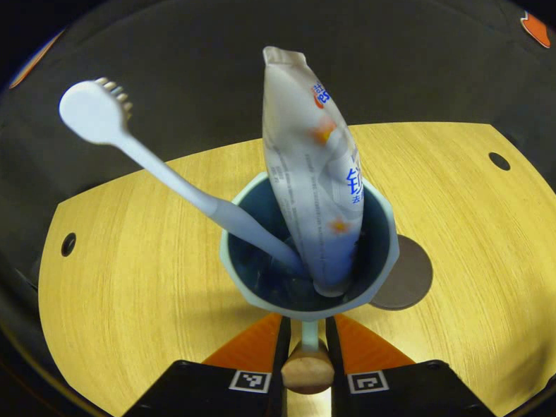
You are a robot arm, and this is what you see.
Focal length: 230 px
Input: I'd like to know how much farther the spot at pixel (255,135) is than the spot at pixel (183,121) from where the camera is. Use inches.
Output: 1.8
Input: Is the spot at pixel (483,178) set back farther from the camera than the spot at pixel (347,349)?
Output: Yes.
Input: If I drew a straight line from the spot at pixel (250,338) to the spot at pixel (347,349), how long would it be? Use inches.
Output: 2.0
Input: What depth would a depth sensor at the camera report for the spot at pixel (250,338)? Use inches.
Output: 4.0
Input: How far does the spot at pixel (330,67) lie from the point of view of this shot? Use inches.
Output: 8.4
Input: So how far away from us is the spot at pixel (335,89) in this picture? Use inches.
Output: 9.7
